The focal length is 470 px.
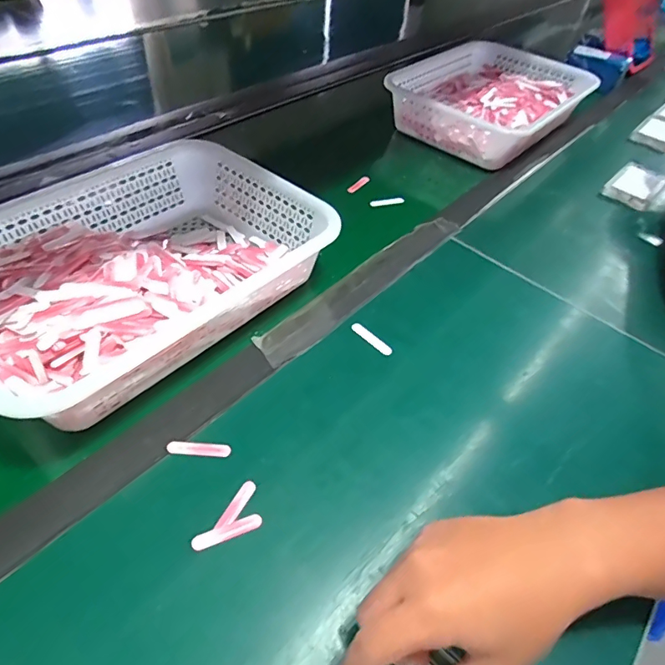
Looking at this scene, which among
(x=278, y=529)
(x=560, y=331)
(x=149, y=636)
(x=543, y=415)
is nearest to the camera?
(x=149, y=636)

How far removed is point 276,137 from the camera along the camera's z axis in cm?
105.2

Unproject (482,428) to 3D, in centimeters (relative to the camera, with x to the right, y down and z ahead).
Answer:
(13.9, 8.9, 43.9)

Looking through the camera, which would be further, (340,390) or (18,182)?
(18,182)

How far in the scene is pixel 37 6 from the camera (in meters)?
1.412

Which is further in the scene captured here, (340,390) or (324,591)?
(340,390)

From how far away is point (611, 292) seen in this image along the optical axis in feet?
1.955

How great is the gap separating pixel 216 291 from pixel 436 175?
51.9 centimetres

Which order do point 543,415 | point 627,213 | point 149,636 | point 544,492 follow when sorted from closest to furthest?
1. point 149,636
2. point 544,492
3. point 543,415
4. point 627,213

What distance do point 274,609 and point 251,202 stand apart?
440mm

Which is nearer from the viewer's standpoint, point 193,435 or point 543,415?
point 193,435

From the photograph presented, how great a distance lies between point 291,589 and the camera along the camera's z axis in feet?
1.101

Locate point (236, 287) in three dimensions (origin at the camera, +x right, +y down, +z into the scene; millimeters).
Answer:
(-101, -47, 497)

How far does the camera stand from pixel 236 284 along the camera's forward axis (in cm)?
50.4

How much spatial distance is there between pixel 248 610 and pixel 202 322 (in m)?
0.233

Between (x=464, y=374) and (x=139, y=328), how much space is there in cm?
31.1

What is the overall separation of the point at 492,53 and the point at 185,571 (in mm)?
1075

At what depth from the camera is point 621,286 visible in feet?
1.980

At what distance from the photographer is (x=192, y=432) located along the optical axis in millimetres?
405

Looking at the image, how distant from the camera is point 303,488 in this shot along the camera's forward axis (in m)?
0.383

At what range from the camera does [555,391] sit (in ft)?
1.542

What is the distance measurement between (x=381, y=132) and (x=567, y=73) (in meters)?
0.398

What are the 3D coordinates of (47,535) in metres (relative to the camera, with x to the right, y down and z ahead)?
(-0.206, 0.146, 0.342)
